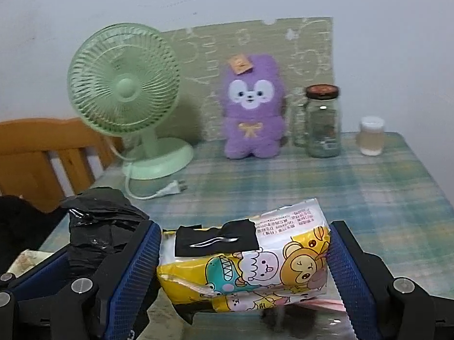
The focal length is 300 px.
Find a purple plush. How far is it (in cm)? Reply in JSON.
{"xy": [251, 99], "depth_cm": 59.9}
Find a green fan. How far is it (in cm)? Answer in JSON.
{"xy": [125, 70], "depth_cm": 47.3}
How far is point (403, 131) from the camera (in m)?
0.68
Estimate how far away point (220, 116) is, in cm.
71.7
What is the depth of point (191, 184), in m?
0.57
